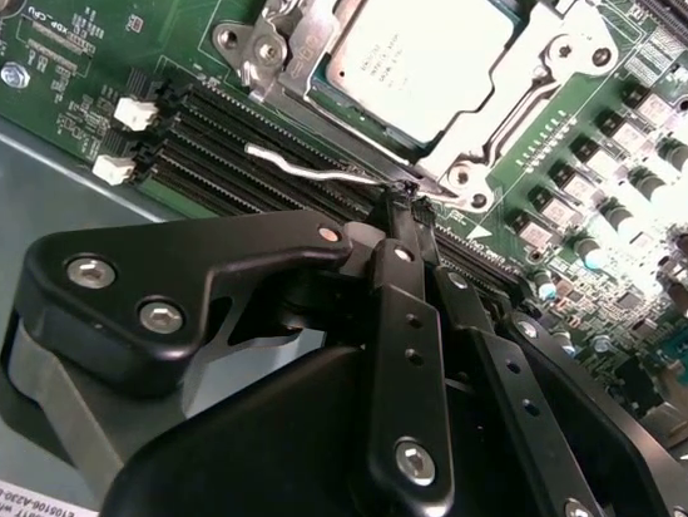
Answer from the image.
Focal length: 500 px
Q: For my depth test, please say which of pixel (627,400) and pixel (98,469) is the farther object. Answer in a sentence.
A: Pixel (627,400) is further away.
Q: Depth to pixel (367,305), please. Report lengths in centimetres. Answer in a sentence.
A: The camera is 10.0 cm from pixel (367,305).
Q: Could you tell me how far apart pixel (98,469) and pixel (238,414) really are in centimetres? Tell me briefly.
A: approx 1.9 cm
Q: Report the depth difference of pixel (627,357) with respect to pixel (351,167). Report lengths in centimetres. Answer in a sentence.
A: Pixel (627,357) is farther by 3.7 cm.
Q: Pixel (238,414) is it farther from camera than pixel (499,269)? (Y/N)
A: N
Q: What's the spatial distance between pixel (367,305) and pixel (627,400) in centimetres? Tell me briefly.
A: Somewhere around 15.4 cm.
